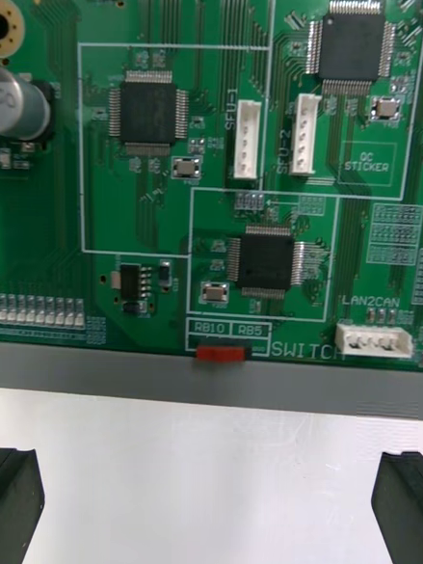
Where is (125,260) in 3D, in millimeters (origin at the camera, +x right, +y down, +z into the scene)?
(-16, -4, 73)

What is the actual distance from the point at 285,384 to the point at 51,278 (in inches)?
2.01

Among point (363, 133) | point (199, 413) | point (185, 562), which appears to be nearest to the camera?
point (363, 133)

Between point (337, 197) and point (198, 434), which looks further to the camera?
point (198, 434)

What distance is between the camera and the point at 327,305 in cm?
7.2

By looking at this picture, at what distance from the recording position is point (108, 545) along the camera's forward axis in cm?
25.6

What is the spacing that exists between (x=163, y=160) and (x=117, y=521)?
0.265 m

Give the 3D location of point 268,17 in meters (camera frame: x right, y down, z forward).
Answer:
(0.009, -0.044, 0.062)

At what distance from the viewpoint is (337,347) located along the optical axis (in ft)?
0.241

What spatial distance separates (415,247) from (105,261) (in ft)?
0.189

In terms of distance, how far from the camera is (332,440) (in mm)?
228

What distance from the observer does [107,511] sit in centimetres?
25.1

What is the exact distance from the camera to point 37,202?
0.233 ft

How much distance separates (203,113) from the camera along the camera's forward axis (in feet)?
0.215

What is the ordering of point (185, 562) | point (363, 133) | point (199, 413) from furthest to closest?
point (185, 562)
point (199, 413)
point (363, 133)

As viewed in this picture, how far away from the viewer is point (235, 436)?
0.233m

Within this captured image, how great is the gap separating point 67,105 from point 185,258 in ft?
0.113

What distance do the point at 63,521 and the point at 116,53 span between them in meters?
0.289

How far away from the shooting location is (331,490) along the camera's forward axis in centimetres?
23.6

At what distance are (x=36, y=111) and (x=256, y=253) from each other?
4.5cm

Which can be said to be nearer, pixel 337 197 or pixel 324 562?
pixel 337 197

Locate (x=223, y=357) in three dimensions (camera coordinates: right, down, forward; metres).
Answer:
(0.002, 0.014, 0.069)

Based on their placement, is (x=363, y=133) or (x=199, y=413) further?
(x=199, y=413)
